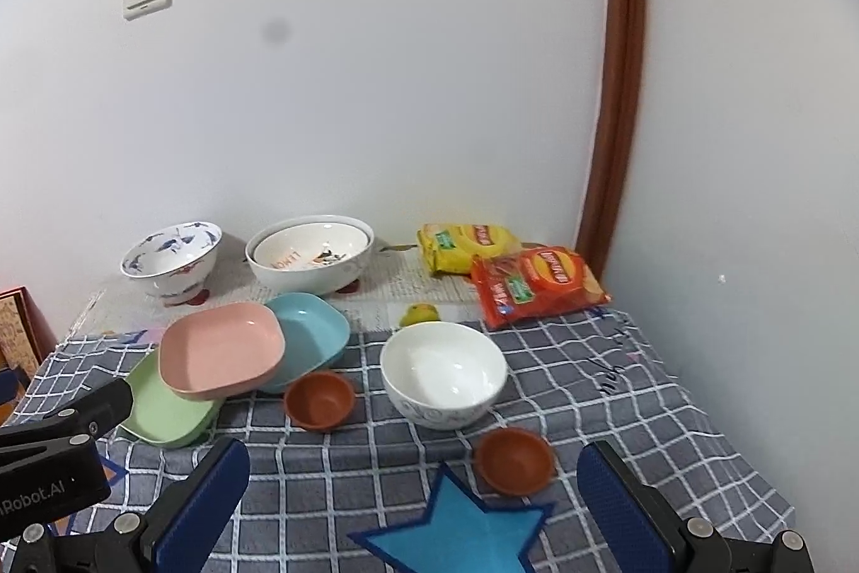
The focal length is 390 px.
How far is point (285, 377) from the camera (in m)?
0.427
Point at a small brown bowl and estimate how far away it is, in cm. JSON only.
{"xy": [316, 401], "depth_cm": 39.1}
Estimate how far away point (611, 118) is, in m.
0.570
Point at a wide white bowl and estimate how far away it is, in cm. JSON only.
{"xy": [176, 247], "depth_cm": 58.9}
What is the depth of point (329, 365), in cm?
41.8
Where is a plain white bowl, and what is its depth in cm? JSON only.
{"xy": [442, 372], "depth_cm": 41.8}
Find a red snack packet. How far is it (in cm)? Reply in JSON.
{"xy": [544, 281], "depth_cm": 51.6}
